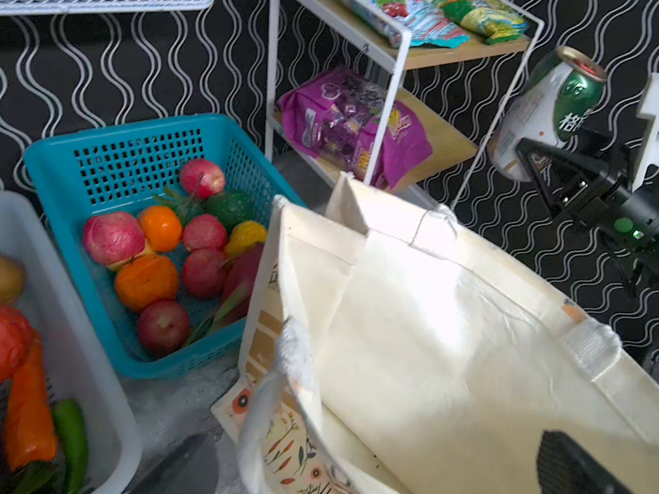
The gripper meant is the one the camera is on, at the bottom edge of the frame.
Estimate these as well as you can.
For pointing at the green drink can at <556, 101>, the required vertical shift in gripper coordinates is up.
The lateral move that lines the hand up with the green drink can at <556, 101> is 16.3 centimetres right.
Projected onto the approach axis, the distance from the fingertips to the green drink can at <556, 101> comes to 29.2 centimetres.
